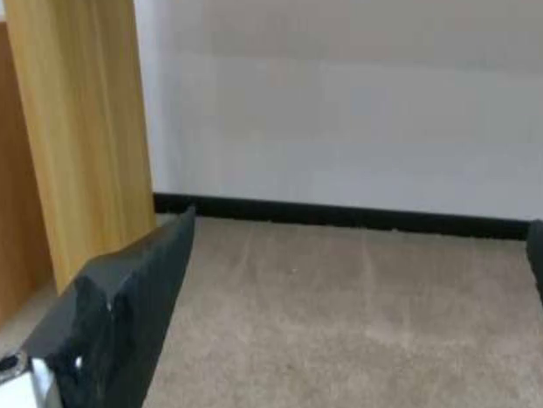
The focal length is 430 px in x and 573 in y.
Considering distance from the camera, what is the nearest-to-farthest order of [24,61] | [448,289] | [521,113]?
[24,61], [448,289], [521,113]

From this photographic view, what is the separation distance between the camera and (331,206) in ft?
4.156

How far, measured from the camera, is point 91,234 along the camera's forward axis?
3.121 feet

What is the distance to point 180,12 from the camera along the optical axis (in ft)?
3.931

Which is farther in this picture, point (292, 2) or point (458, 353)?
point (292, 2)

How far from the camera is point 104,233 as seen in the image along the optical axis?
99.5 cm

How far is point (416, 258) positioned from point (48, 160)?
84.6cm

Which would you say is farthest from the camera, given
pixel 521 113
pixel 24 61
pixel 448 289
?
pixel 521 113

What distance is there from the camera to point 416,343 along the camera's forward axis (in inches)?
33.41

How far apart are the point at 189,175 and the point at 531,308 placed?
0.969 metres

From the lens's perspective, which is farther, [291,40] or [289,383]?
[291,40]

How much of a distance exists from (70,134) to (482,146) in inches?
39.41

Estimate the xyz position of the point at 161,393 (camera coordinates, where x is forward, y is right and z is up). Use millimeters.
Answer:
(778, -193, -253)

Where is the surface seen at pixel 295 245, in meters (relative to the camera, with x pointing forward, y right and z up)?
(1.168, 0.069, -0.086)

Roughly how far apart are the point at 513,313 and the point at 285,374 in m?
0.543

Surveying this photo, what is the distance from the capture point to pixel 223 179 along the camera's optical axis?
1312 millimetres

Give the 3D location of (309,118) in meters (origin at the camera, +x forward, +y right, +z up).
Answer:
(1.213, 0.111, 0.180)

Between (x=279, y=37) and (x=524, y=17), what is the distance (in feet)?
2.084

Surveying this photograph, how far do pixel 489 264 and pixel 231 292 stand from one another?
672mm

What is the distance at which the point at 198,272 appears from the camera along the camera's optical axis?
1079mm

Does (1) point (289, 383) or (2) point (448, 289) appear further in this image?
(2) point (448, 289)

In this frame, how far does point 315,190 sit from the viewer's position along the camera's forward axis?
4.150ft

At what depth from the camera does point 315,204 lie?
1.276 m
